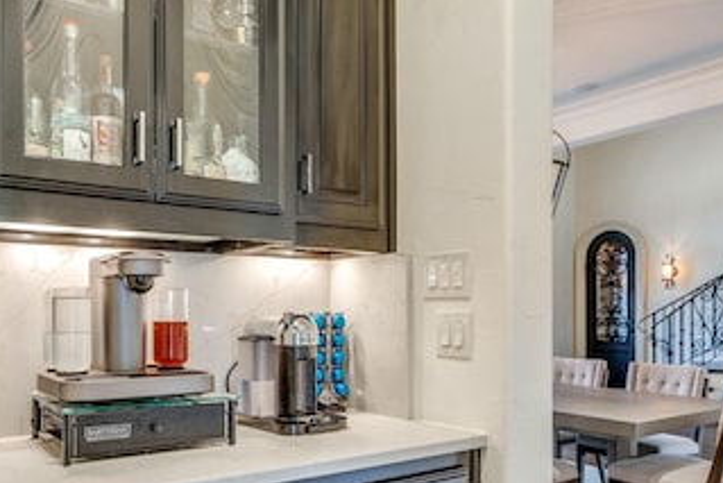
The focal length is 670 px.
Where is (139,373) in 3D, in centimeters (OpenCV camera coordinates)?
(-56, 33, 161)

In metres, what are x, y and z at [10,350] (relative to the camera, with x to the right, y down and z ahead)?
(-0.91, 0.28, 1.65)

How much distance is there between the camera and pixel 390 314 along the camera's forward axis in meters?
2.07

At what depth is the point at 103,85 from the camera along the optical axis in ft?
5.14

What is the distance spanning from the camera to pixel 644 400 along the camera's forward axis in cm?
364

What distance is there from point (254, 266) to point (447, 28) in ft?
2.99

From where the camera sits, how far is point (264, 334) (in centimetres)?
191

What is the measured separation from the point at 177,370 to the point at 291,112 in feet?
2.50

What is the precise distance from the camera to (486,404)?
1775 mm

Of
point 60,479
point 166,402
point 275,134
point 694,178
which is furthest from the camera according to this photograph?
point 694,178

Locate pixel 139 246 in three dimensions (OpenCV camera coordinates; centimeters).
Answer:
(-65, 2, 191)

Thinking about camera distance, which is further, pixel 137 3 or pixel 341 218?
pixel 341 218

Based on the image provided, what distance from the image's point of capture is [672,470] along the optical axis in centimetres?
319

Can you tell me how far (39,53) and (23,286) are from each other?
1.97 feet

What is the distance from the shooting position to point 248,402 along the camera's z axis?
189 cm

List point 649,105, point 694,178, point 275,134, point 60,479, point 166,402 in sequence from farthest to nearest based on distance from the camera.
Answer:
point 694,178, point 649,105, point 275,134, point 166,402, point 60,479

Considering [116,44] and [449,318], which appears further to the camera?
[449,318]

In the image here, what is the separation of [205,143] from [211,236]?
0.78ft

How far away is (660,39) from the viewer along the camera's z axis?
16.2ft

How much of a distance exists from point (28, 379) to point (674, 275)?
910 centimetres

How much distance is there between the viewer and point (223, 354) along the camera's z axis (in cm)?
205

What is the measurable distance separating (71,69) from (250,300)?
34.7 inches
